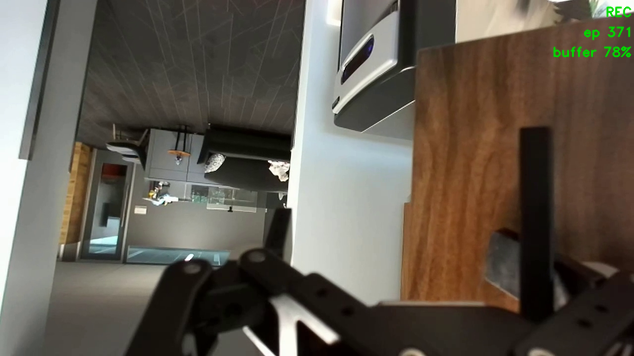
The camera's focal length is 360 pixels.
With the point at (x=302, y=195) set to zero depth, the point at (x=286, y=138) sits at 451 centimetres.
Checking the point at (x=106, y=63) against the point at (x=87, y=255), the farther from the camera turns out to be the point at (x=87, y=255).
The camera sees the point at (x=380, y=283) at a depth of 99 centimetres.
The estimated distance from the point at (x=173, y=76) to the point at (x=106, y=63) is 62 centimetres.
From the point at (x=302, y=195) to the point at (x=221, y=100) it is 374 centimetres.
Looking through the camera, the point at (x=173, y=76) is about 382 centimetres away.
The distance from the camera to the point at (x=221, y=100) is 438 centimetres.
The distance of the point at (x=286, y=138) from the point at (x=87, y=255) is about 470 centimetres.
